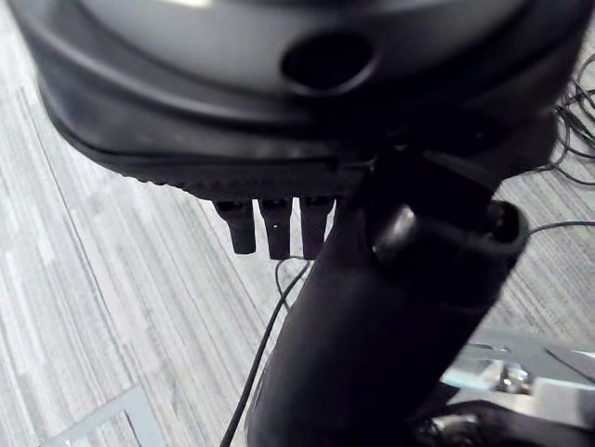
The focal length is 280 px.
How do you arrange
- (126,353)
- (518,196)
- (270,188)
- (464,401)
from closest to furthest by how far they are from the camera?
(270,188) → (464,401) → (518,196) → (126,353)

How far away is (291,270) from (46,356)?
2.187 ft

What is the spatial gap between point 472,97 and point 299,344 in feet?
0.276

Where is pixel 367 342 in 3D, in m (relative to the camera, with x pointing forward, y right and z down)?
(0.069, 0.014, 0.026)

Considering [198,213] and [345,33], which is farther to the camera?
[198,213]

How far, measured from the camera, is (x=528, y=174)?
56.7cm

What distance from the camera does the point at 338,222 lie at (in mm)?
79

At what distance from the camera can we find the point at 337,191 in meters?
0.078

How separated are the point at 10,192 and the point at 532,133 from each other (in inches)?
44.72

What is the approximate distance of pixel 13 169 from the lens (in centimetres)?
77.4

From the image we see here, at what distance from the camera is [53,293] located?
2.337 ft

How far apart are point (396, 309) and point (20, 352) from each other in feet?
3.437

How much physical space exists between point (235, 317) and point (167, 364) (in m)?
0.197

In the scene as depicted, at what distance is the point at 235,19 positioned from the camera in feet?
0.164

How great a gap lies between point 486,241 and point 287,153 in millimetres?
47

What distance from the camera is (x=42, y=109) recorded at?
0.780m

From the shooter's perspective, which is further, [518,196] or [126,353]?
[126,353]

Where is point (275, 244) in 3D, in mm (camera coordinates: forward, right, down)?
(165, -21, 5)

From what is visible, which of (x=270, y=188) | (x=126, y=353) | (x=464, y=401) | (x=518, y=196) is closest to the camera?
(x=270, y=188)

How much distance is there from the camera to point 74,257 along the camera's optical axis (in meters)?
0.712

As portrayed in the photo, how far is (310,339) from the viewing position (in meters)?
0.084

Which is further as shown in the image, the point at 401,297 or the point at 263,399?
the point at 263,399

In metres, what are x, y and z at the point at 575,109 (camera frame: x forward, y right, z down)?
(0.564, 0.539, -0.256)
